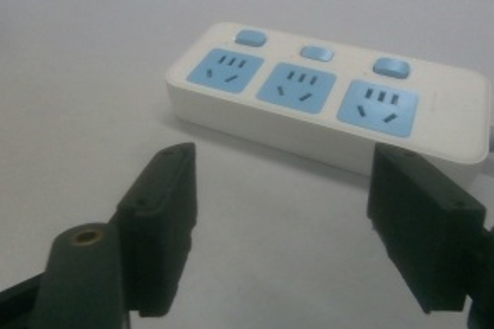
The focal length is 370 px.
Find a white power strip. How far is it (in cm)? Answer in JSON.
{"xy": [318, 98], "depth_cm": 18.4}
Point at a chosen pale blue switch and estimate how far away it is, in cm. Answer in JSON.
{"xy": [320, 54], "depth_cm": 21.0}
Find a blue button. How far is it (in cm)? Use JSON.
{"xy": [394, 67], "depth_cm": 19.5}
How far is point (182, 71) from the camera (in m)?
0.206
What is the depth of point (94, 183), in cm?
19.3
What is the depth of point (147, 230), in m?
0.068
